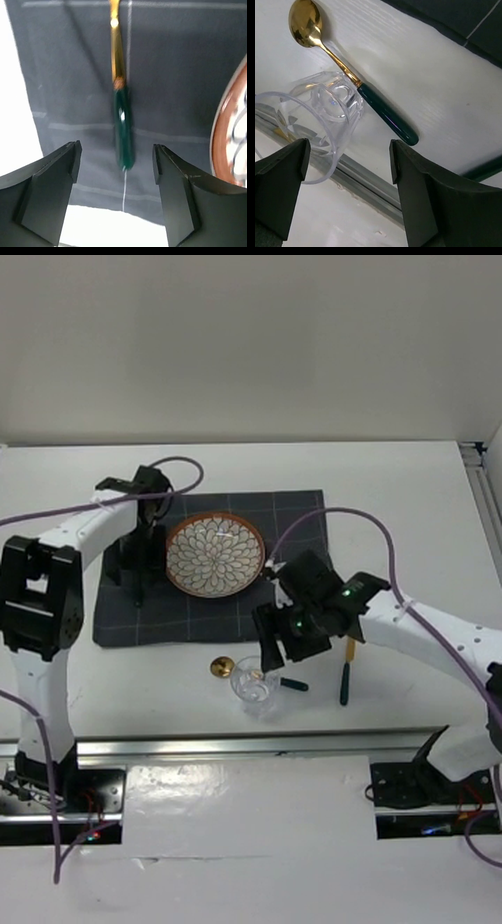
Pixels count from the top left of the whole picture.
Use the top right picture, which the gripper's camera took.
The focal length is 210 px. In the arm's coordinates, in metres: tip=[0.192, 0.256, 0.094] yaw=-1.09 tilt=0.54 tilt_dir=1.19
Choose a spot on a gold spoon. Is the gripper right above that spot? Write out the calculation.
Gold spoon: pixel (352, 81)
Spot straight below the gripper: (377, 107)
Error right in the image ≈ -0.027 m
Error up in the image ≈ 0.022 m
Image right, in the arm's axes = (cos(yaw), sin(yaw)) = (cos(-1.09), sin(-1.09)) = (0.462, -0.887)
Image up, in the arm's axes = (-sin(yaw), cos(yaw)) = (0.887, 0.462)
Move = error right · image right + error up · image up = -0.027 · (0.462, -0.887) + 0.022 · (0.887, 0.462) = (0.007, 0.034) m
Goal = tip + move = (0.192, 0.256) + (0.007, 0.034) = (0.199, 0.290) m
Distance to move = √(0.007² + 0.034²) = 0.035 m
Lined up (within 0.02 m)? 0.035 ≥ 0.02, so no
